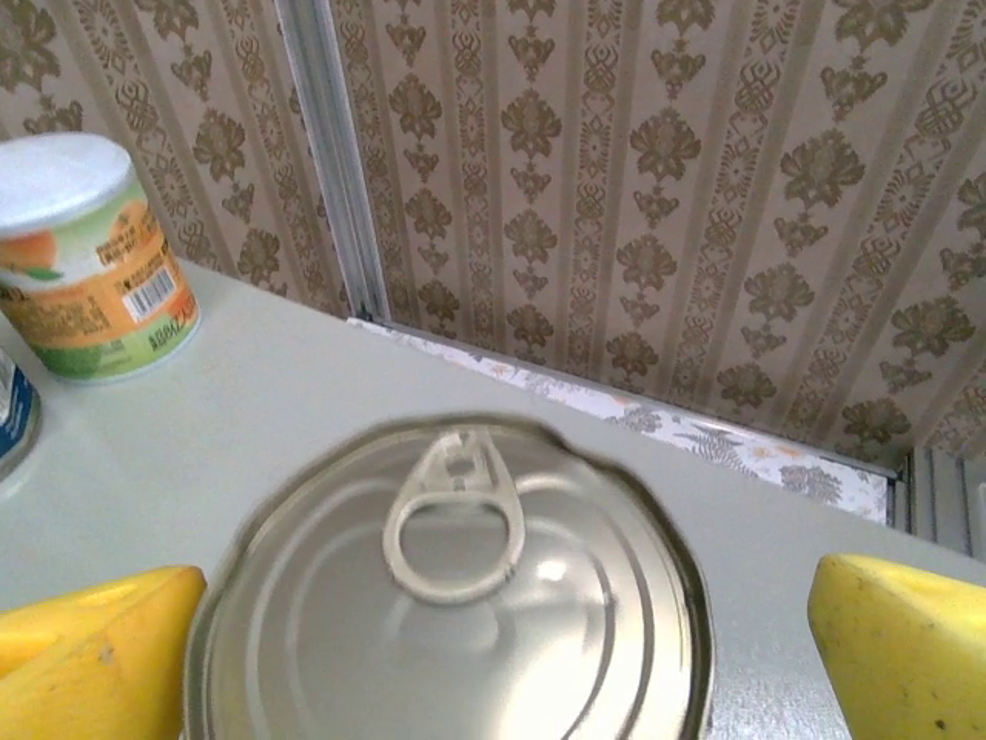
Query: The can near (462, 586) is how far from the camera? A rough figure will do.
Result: 3 inches
